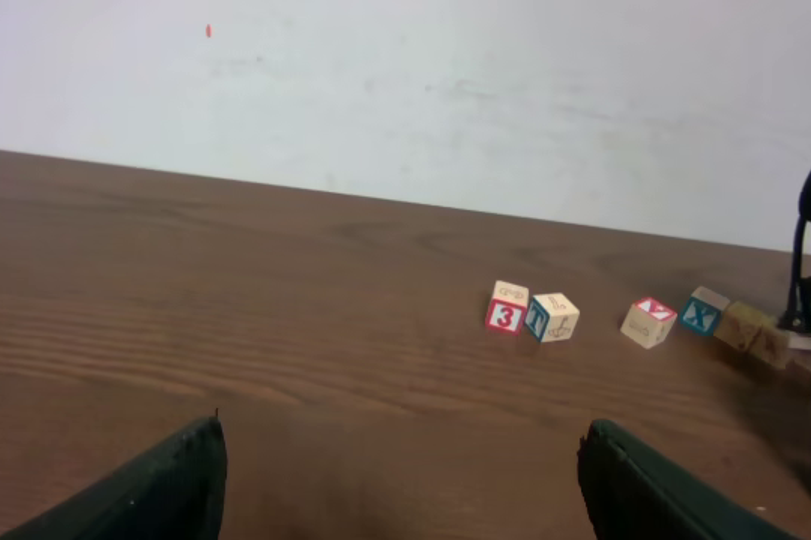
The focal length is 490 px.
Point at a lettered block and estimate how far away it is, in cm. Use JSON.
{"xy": [509, 297], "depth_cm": 40.5}
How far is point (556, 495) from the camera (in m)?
0.283
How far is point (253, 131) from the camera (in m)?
0.566
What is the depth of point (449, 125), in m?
0.564
